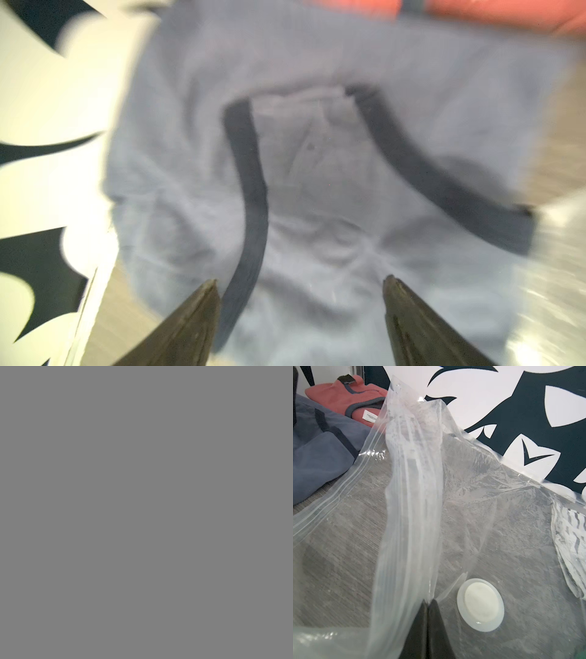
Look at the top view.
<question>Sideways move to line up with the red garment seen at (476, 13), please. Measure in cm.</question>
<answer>11 to the right</answer>
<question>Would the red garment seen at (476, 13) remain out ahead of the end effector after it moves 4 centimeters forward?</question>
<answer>Yes</answer>
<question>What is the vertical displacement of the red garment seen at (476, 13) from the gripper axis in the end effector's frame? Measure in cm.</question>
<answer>12 up</answer>
